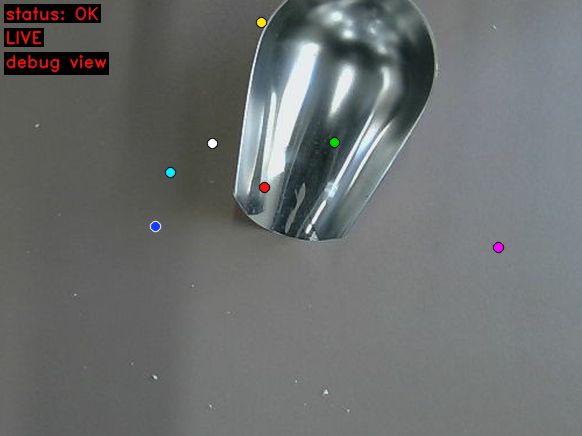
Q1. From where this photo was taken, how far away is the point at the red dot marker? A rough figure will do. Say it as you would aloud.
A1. Thirty-one centimetres.

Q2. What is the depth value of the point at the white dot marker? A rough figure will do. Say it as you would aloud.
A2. Thirty-two centimetres.

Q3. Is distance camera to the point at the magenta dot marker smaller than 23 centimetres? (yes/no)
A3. No.

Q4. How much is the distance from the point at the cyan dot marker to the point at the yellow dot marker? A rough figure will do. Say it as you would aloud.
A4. Eleven centimetres.

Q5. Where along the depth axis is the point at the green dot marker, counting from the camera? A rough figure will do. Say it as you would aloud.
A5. Thirty-one centimetres.

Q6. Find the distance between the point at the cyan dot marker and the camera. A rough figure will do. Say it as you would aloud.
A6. Thirty-two centimetres.

